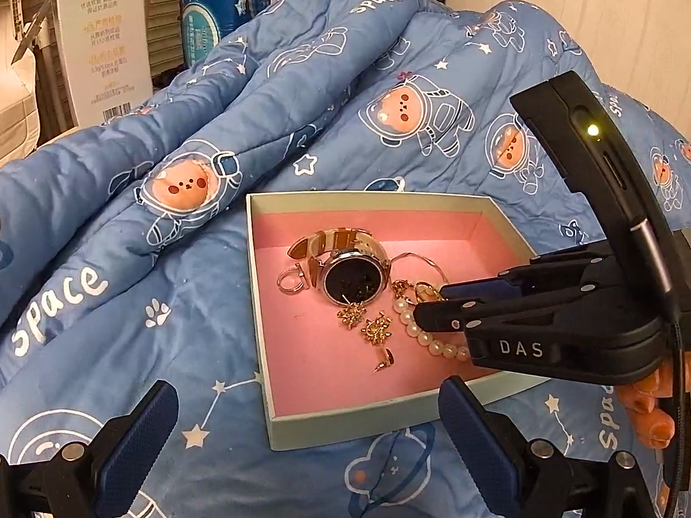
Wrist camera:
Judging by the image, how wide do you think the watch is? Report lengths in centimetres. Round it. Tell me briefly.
roughly 7 centimetres
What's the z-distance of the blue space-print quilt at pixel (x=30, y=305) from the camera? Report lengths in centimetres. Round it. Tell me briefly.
The depth is 15 centimetres.
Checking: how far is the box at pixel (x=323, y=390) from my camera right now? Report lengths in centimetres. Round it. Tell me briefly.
Somewhere near 18 centimetres.
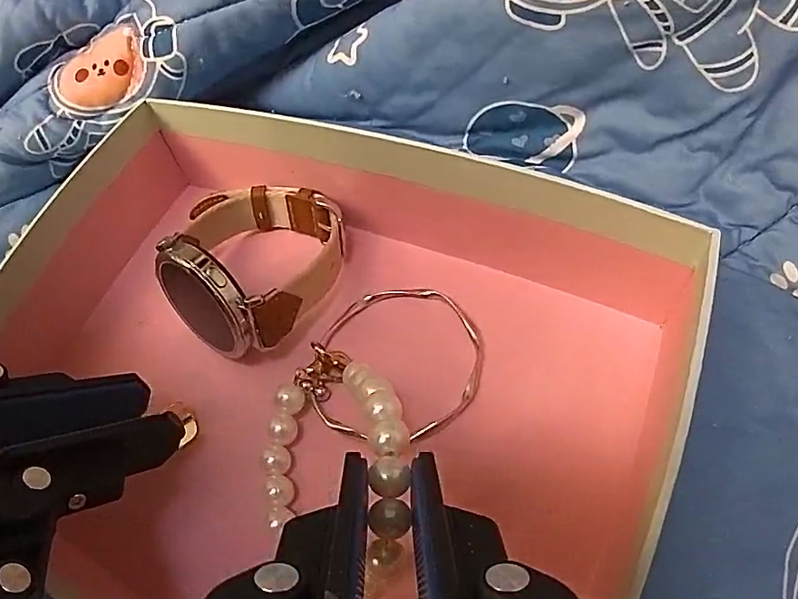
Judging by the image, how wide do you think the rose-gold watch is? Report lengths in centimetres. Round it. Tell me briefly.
roughly 6 centimetres
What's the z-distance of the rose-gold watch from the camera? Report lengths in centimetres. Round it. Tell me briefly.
The depth is 16 centimetres.
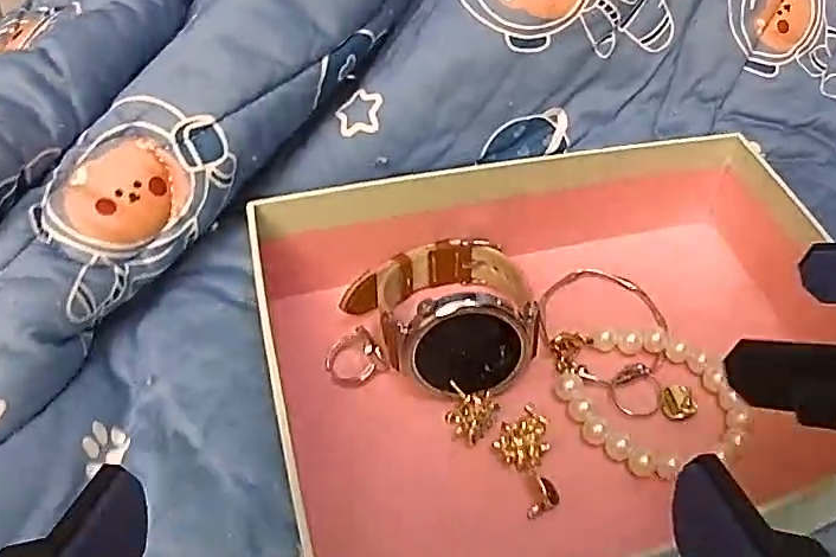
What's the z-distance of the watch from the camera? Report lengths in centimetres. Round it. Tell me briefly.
The depth is 23 centimetres.
